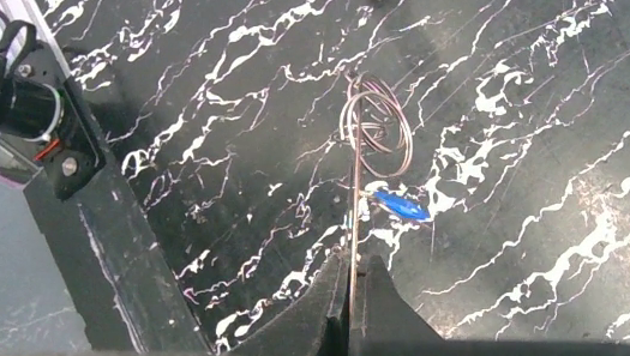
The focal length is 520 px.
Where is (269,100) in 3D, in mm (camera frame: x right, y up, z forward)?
(-40, 71, 488)

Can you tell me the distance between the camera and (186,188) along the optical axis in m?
0.52

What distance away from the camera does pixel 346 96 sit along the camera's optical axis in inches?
17.68

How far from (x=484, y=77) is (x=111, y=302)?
413mm

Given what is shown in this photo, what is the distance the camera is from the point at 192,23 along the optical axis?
1.810 feet

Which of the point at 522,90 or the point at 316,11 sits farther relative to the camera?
the point at 316,11

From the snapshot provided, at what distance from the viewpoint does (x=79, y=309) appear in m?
0.56

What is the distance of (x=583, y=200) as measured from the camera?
1.122 feet

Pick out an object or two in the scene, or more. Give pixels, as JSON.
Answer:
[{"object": "keyring", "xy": [353, 212]}]

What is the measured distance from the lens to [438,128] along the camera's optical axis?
0.40 metres

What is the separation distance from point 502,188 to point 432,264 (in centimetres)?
7.7

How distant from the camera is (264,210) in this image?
47.0 cm

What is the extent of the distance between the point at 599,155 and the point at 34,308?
576 mm

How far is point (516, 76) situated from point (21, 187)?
55.3 centimetres

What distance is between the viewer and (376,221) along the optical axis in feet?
1.36

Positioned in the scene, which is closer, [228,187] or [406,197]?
[406,197]

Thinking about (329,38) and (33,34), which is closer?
(329,38)

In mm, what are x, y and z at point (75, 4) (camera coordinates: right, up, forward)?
(-273, 199, 646)
